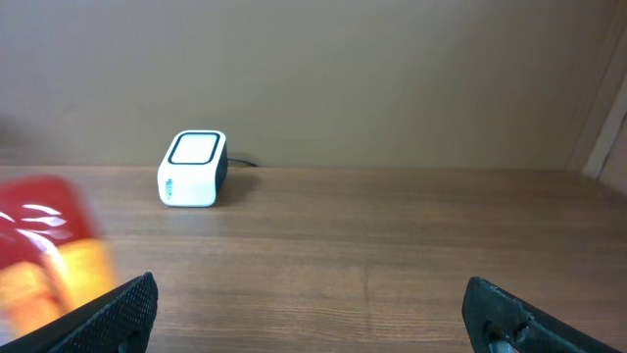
Looking at the image, is the small white box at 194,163 situated on the gripper's left or right? Use a full sentence.
Answer:
Relative to the end effector, the small white box falls on the left.
how far ahead along the gripper direction is the small white box
Round it. Use a full sentence.
Answer:
Looking down the gripper's axis, the fingertips are behind the small white box by 38cm.
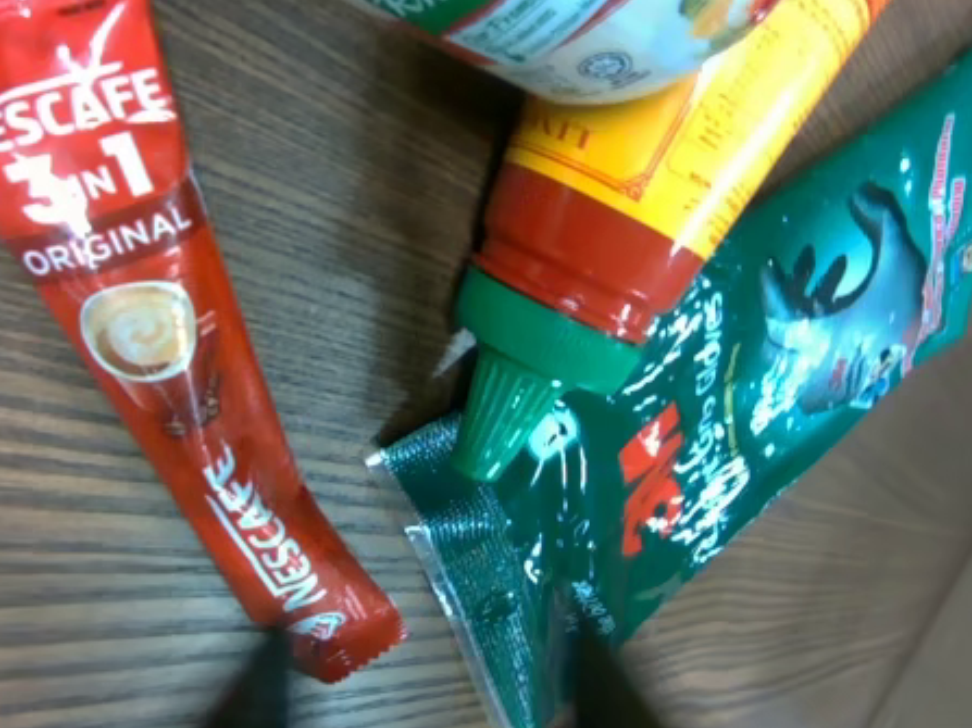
Looking at the image, is the packet at 825,303 situated on the gripper's left or right? Use a full sentence.
Answer:
Relative to the end effector, the packet at 825,303 falls on the right.
how far ahead along the gripper direction is the packet at 825,303
Round it. Use a full sentence.
Answer:
Looking down the gripper's axis, the fingertips are behind the packet at 825,303 by 16cm.
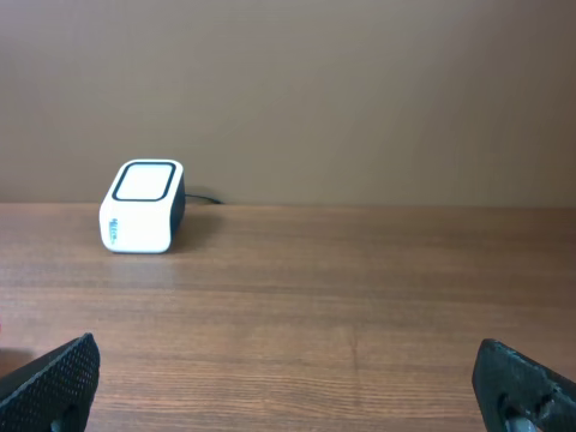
Looking at the image, is the small white box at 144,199 situated on the gripper's left or right? Use a full sentence.
Answer:
Relative to the end effector, the small white box falls on the left.
how far ahead along the gripper direction is the small white box
Round it. Use a full sentence.
Answer:
Looking down the gripper's axis, the fingertips are behind the small white box by 38cm.
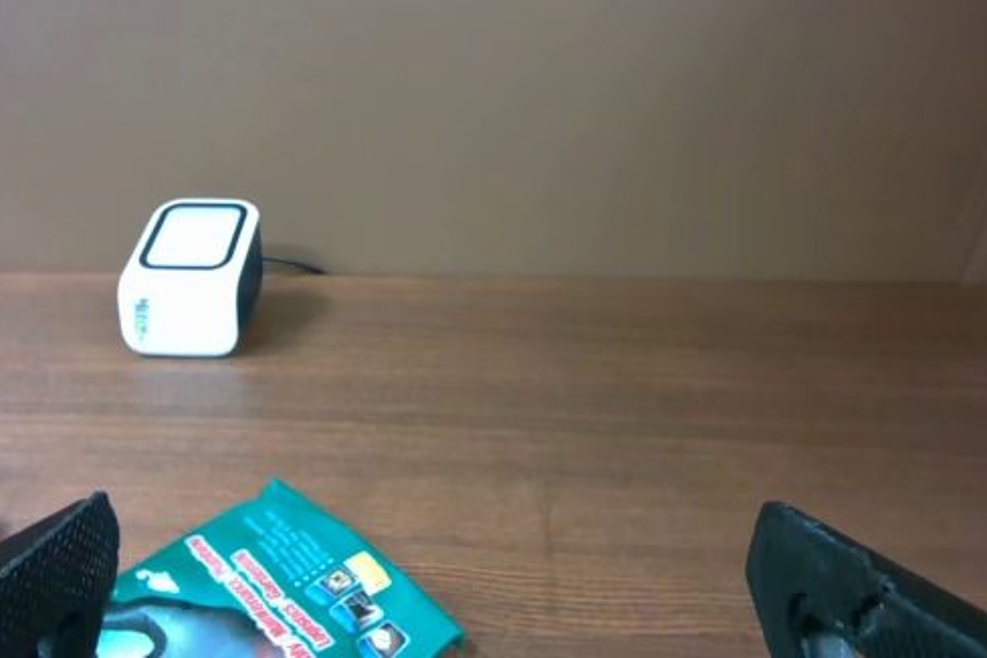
Looking at the image, is the packet situated on the gripper's left or right? Use a full sentence.
Answer:
Relative to the end effector, the packet falls on the left.
how far ahead along the gripper direction is the packet
Round it. Use a full sentence.
Answer:
Looking down the gripper's axis, the fingertips are behind the packet by 13cm.
